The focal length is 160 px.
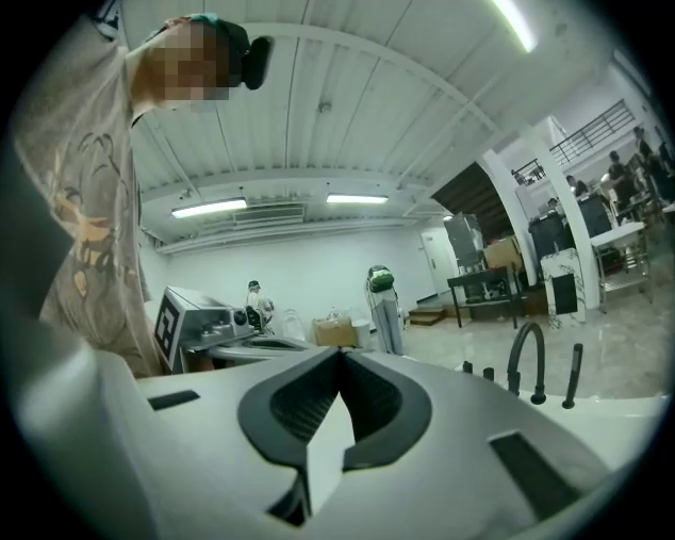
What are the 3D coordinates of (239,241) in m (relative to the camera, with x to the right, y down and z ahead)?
(-2.061, -0.587, 3.034)

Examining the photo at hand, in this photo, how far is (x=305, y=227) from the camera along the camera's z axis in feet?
9.96

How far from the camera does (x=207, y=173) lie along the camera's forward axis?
1.54 metres

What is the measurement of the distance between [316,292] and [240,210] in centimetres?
214.2

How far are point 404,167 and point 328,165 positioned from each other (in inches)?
52.19

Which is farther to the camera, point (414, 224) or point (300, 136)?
point (414, 224)

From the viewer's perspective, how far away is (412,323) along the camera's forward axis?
3308 millimetres

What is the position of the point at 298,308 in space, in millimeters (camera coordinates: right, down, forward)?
(-794, 789, 3217)

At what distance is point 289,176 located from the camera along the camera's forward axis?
6.297ft

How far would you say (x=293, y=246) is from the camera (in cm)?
340.3

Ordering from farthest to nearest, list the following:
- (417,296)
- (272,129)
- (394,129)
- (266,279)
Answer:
(417,296) > (266,279) > (394,129) > (272,129)

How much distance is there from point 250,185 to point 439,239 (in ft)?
17.29

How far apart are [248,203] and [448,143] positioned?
10.960 ft

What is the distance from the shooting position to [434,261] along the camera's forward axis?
440.9 centimetres

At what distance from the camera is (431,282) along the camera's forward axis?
428.1 centimetres

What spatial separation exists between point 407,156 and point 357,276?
258.6 cm

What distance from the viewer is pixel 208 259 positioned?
285.2 centimetres

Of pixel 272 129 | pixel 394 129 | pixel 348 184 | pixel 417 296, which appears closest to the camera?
pixel 272 129

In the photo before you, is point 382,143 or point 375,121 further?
point 382,143

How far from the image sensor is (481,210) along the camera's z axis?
9.164 ft

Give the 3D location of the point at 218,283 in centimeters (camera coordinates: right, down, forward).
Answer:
(-241.6, 30.3, 285.4)

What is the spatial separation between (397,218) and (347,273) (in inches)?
73.55
